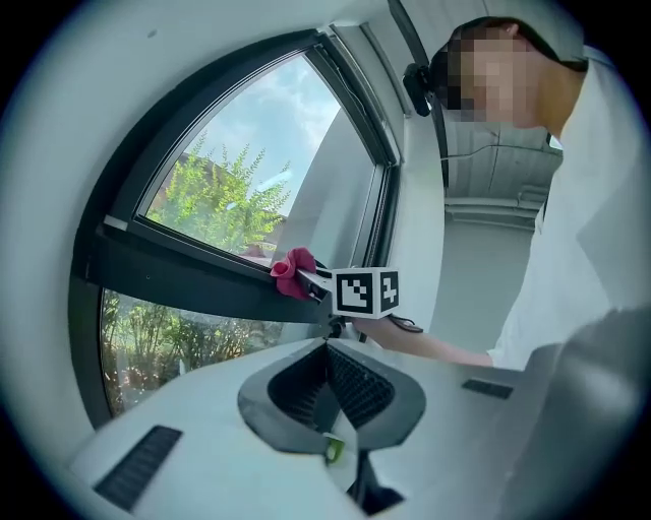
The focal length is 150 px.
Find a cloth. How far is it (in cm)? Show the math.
Pixel: (292, 273)
Opposite edges: (288, 295), (298, 248)
Size in the image = √((298 − 288)² + (295 − 248)²) = 48 px
Actual size ≈ 9.6 cm
Distance from the camera = focal length × actual size ÷ size in the image = 150 × 9.6 ÷ 48 = 30.0 cm
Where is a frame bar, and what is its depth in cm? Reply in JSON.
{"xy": [182, 275], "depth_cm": 16.5}
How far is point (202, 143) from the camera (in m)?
0.22
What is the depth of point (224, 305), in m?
0.22
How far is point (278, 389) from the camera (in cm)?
6.1
